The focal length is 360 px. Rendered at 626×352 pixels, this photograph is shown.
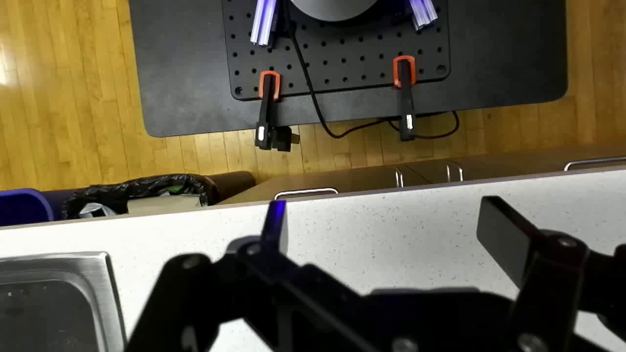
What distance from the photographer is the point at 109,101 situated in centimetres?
162.9

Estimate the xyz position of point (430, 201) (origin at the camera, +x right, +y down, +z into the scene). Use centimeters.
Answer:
(13.9, 3.0, 43.6)

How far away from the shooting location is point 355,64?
496mm

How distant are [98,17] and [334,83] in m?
1.591

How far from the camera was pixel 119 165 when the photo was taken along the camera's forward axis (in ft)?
5.421

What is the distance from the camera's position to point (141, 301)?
49.0 centimetres

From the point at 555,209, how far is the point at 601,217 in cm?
5.1

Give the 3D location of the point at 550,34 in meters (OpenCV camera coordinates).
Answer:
(0.307, -0.186, 0.469)

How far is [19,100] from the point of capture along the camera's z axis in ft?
5.515

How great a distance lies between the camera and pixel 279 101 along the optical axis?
519 millimetres

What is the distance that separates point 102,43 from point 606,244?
6.178 feet

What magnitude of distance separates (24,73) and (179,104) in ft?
5.407

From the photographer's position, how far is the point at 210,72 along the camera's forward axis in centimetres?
52.5

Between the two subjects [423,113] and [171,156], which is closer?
[423,113]

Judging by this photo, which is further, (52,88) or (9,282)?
(52,88)

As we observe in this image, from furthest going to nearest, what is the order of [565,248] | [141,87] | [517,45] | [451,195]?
[141,87] > [517,45] > [451,195] > [565,248]

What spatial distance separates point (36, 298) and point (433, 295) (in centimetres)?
61.0

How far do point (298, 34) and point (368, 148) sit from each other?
41.54 inches

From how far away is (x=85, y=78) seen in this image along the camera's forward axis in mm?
1633

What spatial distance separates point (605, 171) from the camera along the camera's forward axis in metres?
0.415

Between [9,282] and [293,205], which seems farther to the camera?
[9,282]

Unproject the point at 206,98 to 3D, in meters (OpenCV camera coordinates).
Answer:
(-0.161, -0.116, 0.531)

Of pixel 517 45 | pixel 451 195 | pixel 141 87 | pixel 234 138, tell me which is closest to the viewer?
pixel 451 195
